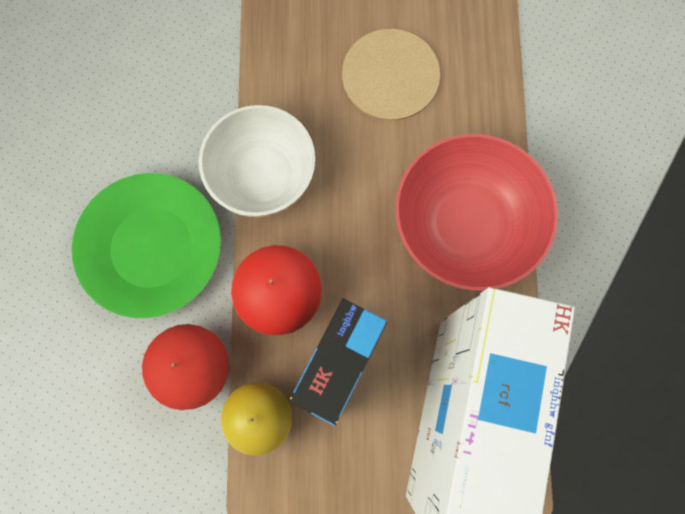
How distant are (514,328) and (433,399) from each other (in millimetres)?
163

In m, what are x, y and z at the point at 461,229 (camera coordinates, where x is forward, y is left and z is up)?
(0.624, -0.118, 0.027)

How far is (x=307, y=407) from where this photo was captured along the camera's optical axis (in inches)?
17.55

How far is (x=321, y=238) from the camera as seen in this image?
0.627m

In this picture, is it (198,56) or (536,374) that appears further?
(198,56)

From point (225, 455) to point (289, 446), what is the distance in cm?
6.0

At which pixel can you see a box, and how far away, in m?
(338, 361), 0.452 m

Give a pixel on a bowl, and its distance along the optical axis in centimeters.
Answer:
(476, 212), 62.7 centimeters

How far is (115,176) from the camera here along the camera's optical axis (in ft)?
2.112

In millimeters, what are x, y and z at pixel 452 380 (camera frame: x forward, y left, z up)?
(461, -80, -90)

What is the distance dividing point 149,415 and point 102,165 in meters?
0.256

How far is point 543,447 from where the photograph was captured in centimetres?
38.0

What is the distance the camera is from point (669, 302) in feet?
4.970

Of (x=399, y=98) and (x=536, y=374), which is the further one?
(x=399, y=98)

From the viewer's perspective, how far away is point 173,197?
0.627 meters

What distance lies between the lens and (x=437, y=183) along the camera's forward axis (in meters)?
0.626

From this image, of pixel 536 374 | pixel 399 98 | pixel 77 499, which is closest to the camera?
pixel 536 374

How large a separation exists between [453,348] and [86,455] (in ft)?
1.170

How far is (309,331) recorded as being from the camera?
0.608 m
